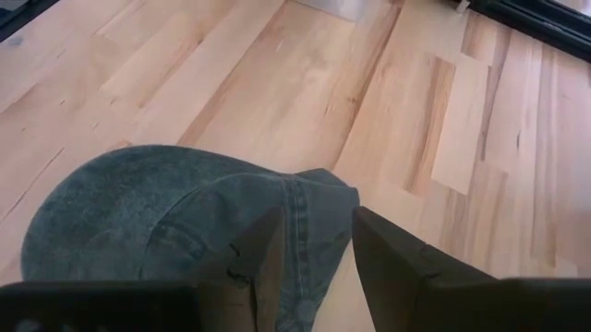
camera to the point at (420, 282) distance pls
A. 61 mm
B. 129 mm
A. 61 mm
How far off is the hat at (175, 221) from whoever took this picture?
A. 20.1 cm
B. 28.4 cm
A. 20.1 cm
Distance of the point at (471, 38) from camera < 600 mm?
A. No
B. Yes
B. Yes
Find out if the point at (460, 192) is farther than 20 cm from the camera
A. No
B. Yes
B. Yes
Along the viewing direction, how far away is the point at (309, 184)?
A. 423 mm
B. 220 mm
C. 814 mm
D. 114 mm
B. 220 mm
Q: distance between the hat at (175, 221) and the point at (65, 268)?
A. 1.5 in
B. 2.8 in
B. 2.8 in
